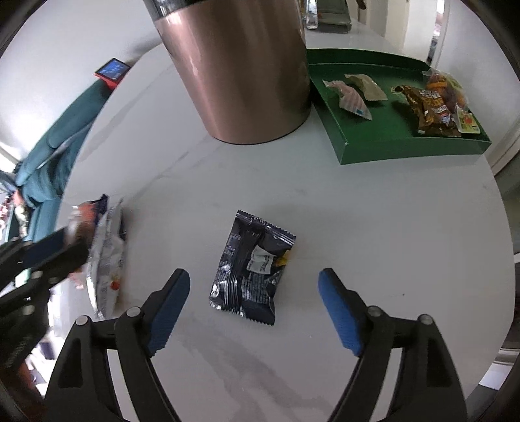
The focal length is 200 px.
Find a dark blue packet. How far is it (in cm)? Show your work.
Pixel: (250, 269)
Edge pixels: (221, 257), (281, 275)
Size in the image = sqrt((281 - 221)^2 + (275 - 257)^2) = 63 px
Physical size: about 5.1 cm
Depth = focal length * physical size / size in the image = 200 * 5.1 / 63 = 16.2 cm
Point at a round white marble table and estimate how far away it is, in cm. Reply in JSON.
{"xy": [374, 208], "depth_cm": 16.5}
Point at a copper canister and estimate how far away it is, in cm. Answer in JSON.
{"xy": [240, 71], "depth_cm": 13.3}
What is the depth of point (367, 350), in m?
0.049
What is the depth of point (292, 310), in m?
0.151
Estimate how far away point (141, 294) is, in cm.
18.1
